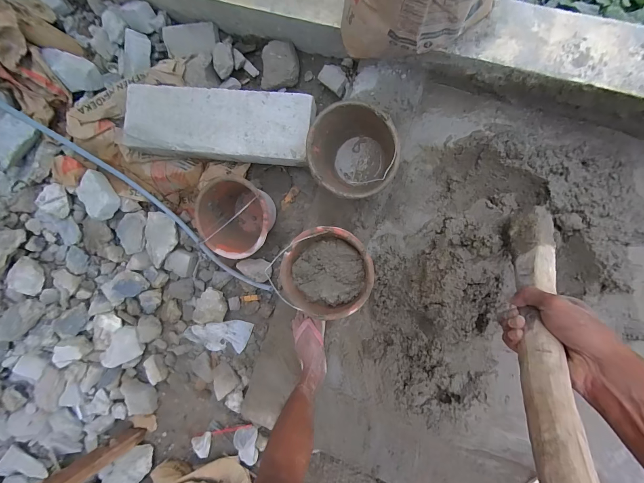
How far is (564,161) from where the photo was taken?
0.81 m

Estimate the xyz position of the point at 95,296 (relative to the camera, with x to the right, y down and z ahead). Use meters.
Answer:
(-0.798, 0.193, 1.057)

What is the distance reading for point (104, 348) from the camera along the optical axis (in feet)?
3.49

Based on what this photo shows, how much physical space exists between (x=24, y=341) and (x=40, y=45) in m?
1.01

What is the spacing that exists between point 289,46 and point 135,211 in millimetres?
754

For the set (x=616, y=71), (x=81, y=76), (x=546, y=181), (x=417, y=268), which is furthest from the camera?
(x=81, y=76)

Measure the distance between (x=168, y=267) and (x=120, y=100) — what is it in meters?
0.58

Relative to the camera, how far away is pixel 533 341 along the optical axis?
29.4 cm

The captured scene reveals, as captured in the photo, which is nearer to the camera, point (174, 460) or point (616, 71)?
point (616, 71)

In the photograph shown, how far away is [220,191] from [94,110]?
546 mm

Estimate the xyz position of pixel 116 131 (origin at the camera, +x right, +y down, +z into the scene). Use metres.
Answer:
(-0.719, -0.387, 1.049)

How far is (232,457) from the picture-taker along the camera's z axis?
1075 mm

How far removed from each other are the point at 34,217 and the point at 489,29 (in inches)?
59.30

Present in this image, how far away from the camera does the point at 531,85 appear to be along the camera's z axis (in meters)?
0.76

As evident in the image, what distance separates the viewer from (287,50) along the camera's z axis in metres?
0.93

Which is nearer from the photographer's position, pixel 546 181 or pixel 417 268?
pixel 417 268

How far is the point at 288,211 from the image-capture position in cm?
98.9

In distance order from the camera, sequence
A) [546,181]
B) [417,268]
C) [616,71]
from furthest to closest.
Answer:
[546,181]
[616,71]
[417,268]

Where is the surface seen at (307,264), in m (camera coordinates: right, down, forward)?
(-0.040, 0.062, 0.810)

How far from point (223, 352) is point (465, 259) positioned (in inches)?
34.03

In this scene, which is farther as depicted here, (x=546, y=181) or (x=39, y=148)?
(x=39, y=148)

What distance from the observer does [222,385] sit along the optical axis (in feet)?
3.36

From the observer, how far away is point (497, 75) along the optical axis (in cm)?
76.3
